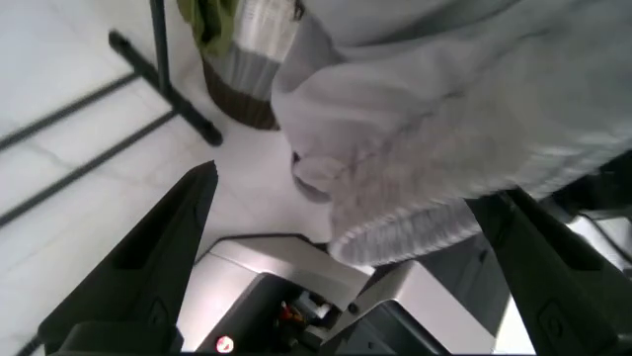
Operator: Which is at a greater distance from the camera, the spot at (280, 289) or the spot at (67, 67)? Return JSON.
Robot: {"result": "spot at (67, 67)"}
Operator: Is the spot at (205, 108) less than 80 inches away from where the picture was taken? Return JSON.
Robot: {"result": true}
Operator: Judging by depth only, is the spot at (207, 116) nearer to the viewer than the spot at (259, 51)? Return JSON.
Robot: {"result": false}
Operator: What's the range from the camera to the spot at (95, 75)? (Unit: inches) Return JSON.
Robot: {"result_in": 32.9}
